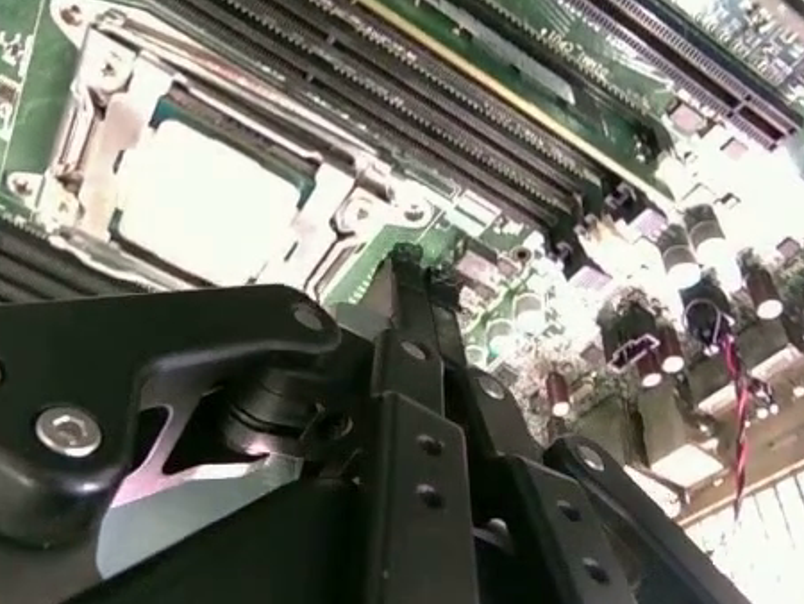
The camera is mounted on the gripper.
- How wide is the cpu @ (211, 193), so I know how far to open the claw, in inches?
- 1.8 inches
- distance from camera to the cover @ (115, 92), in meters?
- 0.168 meters
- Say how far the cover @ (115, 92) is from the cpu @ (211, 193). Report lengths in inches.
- 1.3 inches
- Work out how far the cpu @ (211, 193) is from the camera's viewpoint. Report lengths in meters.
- 0.182 meters
